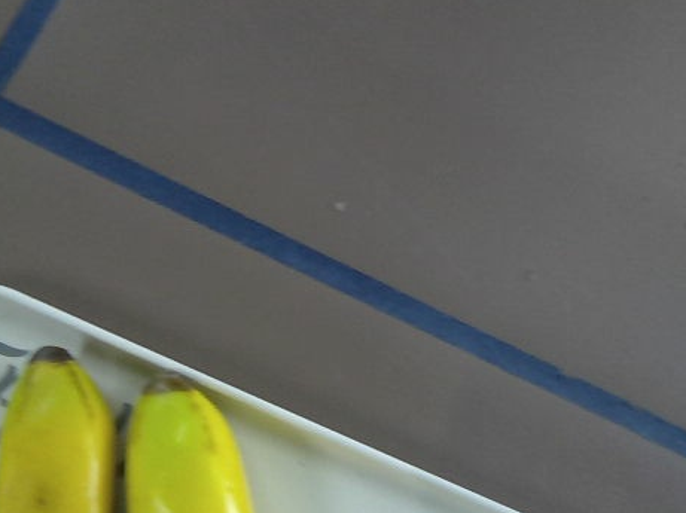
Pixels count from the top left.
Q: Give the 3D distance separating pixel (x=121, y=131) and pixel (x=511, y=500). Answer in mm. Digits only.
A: 194
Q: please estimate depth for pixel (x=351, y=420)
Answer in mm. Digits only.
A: 247
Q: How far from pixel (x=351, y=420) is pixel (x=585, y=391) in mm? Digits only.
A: 92
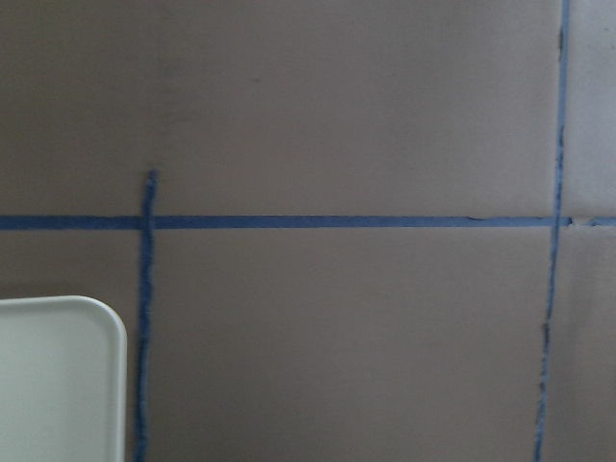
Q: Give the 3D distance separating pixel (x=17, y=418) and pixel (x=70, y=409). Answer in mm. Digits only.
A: 33
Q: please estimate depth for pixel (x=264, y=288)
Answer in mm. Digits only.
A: 357
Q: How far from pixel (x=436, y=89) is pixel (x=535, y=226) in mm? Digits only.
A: 170
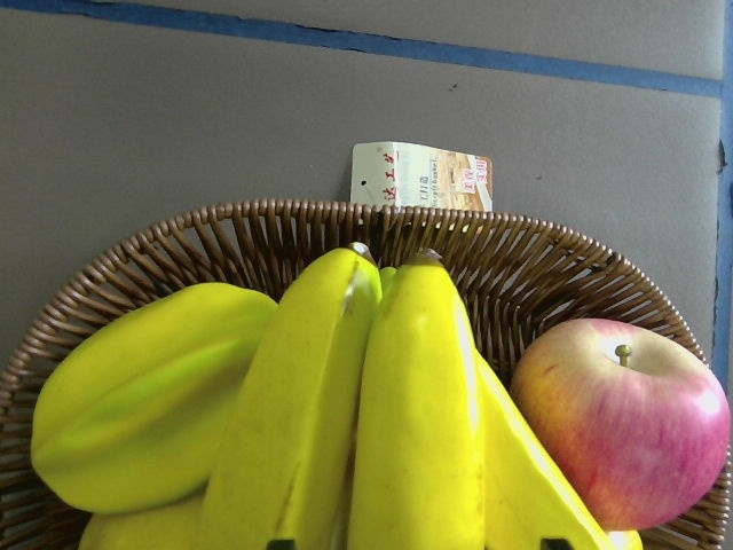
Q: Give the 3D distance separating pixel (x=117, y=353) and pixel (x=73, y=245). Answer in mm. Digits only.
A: 79
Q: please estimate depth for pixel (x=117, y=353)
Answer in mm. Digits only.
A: 192
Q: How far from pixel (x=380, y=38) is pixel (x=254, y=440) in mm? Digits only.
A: 206
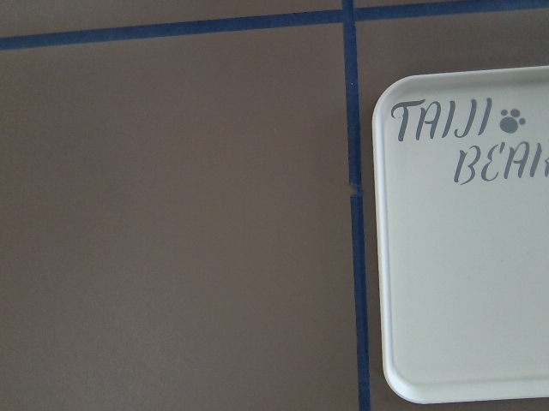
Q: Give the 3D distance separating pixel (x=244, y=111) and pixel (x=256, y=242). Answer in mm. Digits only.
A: 108
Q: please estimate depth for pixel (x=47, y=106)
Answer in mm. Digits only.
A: 327
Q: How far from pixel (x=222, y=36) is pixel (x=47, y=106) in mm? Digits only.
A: 155
